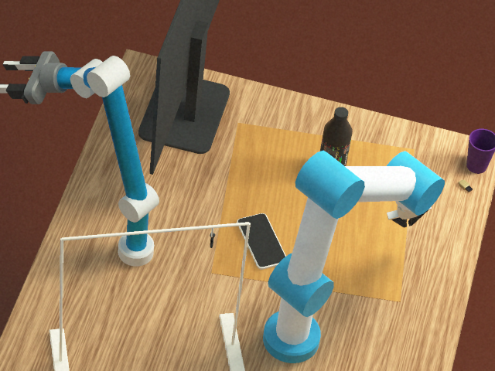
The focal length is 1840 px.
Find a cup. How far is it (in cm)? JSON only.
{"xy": [480, 150], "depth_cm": 411.0}
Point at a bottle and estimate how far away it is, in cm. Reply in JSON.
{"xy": [337, 136], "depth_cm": 402.2}
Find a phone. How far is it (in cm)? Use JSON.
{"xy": [262, 241], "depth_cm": 399.6}
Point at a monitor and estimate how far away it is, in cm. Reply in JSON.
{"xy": [184, 86], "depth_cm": 409.4}
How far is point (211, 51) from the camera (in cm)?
564.5
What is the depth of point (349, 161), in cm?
417.5
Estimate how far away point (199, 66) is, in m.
4.057
